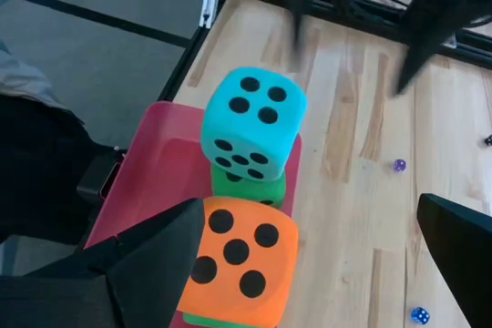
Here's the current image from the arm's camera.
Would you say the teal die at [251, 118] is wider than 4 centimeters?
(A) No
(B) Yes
B
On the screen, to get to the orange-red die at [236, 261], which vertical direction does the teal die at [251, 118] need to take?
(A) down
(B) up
A
